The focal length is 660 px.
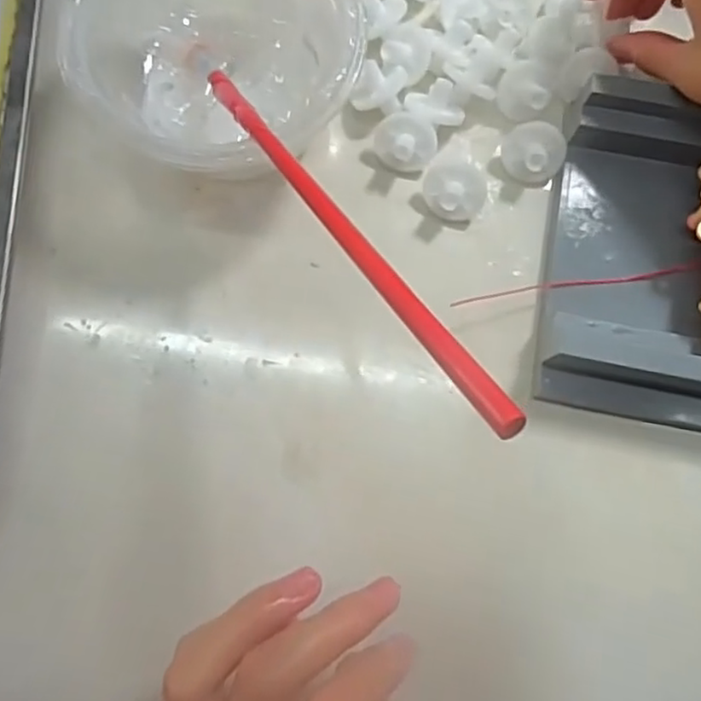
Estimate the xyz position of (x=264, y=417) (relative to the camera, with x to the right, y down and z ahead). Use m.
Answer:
(-0.036, 0.026, 0.282)

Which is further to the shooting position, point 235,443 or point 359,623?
point 235,443

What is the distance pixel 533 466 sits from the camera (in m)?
0.286

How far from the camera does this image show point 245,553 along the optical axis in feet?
0.892

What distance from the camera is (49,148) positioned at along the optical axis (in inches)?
11.14

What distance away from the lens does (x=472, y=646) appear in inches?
10.89

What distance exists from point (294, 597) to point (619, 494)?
5.82 inches

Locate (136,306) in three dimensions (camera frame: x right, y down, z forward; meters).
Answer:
(-0.092, -0.020, 0.287)

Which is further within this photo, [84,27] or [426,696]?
[426,696]

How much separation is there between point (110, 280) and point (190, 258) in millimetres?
35

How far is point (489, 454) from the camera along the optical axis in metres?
0.285

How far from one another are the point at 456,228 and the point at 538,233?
0.037 m

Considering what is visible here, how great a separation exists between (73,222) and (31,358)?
0.203 feet

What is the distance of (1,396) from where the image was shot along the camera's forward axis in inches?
10.41

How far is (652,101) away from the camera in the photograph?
0.267m

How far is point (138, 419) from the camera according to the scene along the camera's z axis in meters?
0.277

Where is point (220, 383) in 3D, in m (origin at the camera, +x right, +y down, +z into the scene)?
(-0.055, 0.012, 0.283)

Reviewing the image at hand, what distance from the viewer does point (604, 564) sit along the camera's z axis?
28.2 centimetres

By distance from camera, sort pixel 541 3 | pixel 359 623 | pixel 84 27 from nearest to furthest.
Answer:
pixel 359 623 < pixel 84 27 < pixel 541 3

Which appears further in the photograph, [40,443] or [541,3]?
[541,3]

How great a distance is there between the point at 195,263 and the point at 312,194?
0.387 feet

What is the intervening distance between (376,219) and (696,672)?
8.70 inches

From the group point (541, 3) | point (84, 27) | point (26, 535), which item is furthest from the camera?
point (541, 3)
